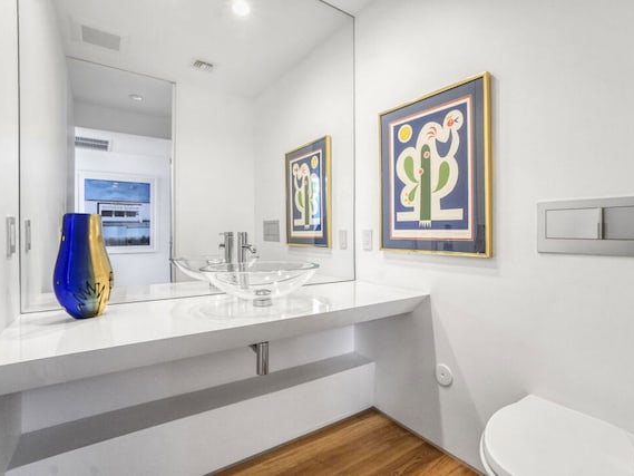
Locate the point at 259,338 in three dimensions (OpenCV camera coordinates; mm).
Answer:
(-190, 332, 1153)

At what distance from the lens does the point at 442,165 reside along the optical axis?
146 cm

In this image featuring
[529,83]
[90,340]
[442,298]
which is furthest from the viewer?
[442,298]

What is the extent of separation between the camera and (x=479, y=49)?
4.34 feet

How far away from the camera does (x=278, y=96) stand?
6.12ft

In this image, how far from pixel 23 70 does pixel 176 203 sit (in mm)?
654

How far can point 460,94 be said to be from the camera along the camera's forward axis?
137 cm

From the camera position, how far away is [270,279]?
1441 millimetres

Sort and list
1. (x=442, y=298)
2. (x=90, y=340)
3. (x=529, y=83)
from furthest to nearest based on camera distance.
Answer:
(x=442, y=298) > (x=529, y=83) > (x=90, y=340)

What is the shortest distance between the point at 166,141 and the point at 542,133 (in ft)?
4.83

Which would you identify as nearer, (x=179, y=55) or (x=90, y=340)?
(x=90, y=340)

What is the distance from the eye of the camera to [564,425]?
99cm

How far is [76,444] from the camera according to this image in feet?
3.93

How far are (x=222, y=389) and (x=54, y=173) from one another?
43.0 inches

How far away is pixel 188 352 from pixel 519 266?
1146 millimetres

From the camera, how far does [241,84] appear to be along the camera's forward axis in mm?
1748

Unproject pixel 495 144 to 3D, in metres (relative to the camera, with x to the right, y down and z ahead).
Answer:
(0.68, -0.36, 1.28)

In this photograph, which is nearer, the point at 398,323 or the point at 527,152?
the point at 527,152

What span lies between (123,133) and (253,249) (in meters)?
0.74

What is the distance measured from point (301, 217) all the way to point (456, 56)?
3.56 ft

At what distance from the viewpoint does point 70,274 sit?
3.65 ft

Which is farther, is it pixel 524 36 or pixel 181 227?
pixel 181 227

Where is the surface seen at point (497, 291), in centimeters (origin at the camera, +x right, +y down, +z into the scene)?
(69, 20, 128)
